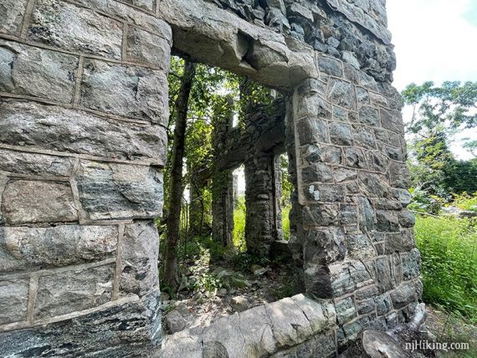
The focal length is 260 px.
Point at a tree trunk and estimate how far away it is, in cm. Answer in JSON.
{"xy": [177, 176], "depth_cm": 293.8}
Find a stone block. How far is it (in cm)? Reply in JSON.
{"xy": [125, 91], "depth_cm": 132.1}
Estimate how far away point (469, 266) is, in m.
2.598
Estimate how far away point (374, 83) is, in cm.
226.6
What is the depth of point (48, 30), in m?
1.223
